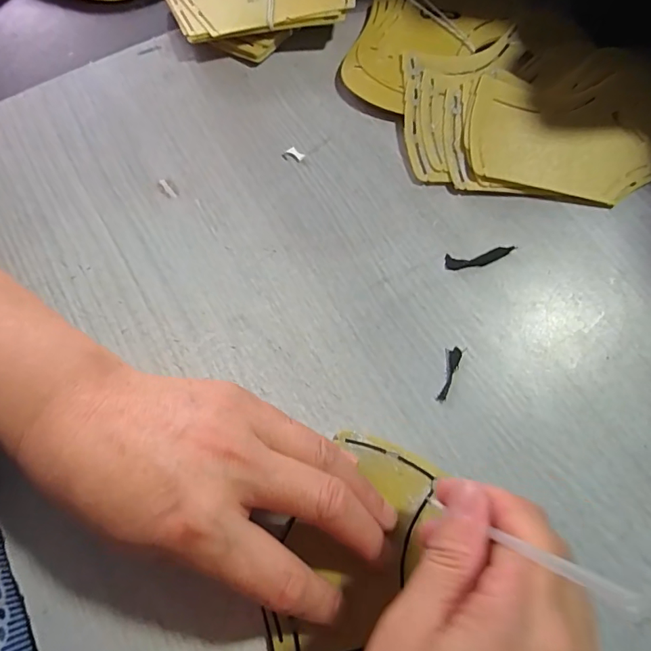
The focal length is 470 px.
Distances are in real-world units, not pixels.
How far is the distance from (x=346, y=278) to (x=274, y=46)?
7.35 inches

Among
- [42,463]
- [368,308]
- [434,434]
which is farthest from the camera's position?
[368,308]

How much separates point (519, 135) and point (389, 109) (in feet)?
0.283

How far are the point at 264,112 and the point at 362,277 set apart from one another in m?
0.142

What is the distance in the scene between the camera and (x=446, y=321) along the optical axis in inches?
10.63

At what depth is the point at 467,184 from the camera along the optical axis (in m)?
0.298

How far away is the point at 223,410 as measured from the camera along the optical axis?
0.197 metres

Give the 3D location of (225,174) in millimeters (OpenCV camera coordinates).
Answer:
(-65, -98, 305)

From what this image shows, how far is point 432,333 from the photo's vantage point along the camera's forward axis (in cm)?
26.8

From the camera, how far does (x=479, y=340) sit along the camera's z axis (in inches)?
10.48

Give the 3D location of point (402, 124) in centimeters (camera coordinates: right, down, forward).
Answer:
(5.2, -13.5, 31.6)

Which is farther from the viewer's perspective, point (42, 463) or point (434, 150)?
point (434, 150)

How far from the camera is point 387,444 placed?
0.243 meters

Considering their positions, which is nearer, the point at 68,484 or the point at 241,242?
the point at 68,484

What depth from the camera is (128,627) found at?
0.214 m

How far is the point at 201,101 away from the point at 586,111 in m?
0.261

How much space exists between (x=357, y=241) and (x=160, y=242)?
12.0cm

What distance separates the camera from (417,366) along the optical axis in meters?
0.261

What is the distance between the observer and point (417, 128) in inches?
12.24

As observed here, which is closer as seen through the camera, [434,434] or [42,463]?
[42,463]

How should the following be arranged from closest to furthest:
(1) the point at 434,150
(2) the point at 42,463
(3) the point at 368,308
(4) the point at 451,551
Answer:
(4) the point at 451,551, (2) the point at 42,463, (3) the point at 368,308, (1) the point at 434,150

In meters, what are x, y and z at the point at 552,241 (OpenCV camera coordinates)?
(0.140, -0.052, 0.290)

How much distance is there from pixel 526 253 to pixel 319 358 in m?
0.142
